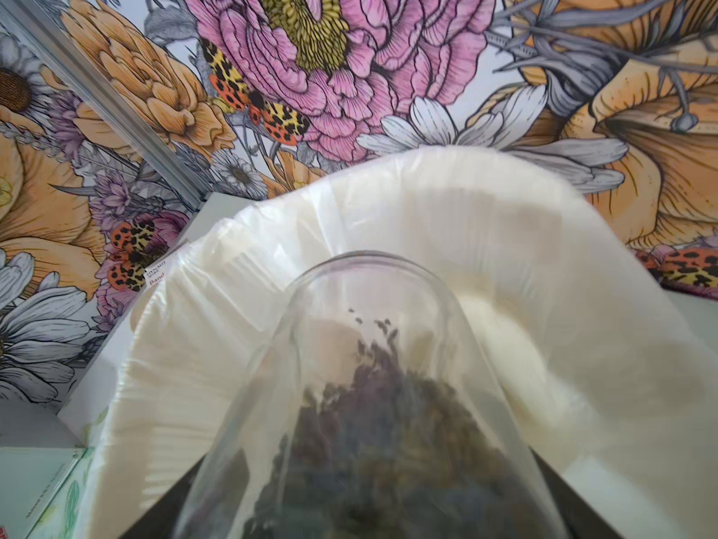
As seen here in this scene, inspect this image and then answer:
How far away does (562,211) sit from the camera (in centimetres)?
14.3

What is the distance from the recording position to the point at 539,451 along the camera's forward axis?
197 millimetres

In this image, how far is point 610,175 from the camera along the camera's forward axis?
0.989 feet

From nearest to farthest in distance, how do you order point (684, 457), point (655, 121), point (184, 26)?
point (684, 457), point (655, 121), point (184, 26)

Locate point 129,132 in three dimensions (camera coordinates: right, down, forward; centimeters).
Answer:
(-43.5, -24.0, 59.4)

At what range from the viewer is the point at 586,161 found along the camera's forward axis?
30.2cm

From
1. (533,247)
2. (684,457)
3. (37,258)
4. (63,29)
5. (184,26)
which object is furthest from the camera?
(37,258)

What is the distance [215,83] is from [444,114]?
0.321 metres

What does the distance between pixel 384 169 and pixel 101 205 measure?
0.654 metres

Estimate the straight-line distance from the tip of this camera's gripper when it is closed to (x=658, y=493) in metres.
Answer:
0.108

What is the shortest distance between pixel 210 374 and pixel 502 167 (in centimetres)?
21.4

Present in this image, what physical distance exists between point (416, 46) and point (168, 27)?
31.5 cm

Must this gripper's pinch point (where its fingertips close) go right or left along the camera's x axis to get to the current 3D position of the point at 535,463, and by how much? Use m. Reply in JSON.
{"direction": "right", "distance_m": 0.044}

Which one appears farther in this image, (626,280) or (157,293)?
(157,293)

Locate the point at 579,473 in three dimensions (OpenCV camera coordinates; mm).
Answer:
(111, 96, 145)

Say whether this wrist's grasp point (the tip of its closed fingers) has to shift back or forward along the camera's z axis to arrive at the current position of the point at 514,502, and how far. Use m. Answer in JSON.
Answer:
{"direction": "back", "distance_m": 0.019}

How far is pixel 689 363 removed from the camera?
0.328 ft

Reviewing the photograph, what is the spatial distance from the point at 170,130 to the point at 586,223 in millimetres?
678

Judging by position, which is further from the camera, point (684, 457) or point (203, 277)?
point (203, 277)

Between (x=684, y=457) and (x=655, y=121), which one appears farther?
(x=655, y=121)

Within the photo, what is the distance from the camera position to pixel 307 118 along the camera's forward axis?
414 mm

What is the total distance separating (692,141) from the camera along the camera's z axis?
250mm

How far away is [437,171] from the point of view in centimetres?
17.6

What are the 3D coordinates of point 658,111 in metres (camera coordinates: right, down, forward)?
(0.246, -0.120, 0.245)

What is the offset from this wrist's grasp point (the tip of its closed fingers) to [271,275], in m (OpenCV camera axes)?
(-0.065, -0.050, 0.123)

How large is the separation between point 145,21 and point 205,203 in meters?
0.349

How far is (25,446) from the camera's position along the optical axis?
0.426 m
